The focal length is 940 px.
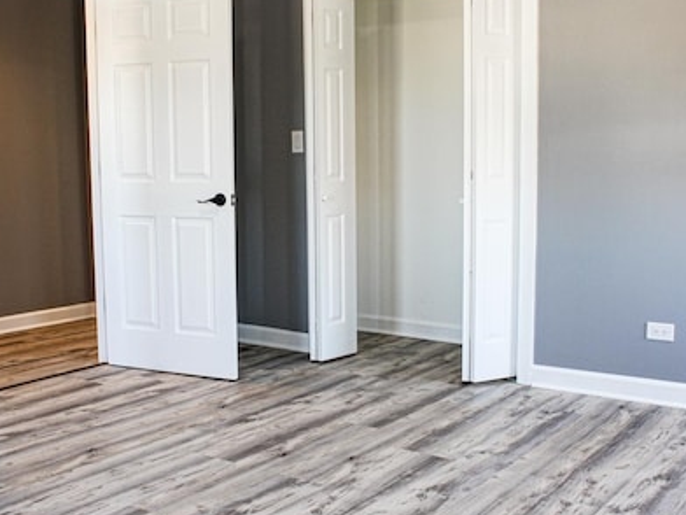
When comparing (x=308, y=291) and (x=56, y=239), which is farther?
(x=56, y=239)

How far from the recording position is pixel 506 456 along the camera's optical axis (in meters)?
3.91

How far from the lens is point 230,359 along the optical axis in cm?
521

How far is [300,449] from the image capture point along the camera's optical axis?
158 inches

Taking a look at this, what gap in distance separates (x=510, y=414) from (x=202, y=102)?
2.33m

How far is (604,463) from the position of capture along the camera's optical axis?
150 inches

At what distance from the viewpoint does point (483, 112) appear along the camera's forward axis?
5022 mm

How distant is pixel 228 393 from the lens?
16.3 feet

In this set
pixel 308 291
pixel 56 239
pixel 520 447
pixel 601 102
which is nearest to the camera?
pixel 520 447

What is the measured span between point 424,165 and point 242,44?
144 cm

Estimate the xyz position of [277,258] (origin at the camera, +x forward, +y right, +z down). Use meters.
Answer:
(6.15, -0.43, 0.01)

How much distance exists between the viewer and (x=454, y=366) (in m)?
5.53

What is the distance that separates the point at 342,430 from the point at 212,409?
0.74 m

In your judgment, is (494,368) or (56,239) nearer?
(494,368)

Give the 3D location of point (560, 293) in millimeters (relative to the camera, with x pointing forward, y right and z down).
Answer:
(4954, 1142, 189)

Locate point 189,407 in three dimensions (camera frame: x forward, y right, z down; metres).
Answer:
(4.69, -0.77, 0.75)

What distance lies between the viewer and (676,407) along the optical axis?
4599 mm

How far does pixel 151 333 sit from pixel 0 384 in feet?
2.84

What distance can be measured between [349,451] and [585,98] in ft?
7.12

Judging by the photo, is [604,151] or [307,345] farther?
[307,345]

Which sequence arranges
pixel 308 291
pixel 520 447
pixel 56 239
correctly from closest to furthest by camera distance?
pixel 520 447, pixel 308 291, pixel 56 239

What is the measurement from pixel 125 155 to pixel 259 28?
127cm

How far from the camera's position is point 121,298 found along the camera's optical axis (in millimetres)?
5555
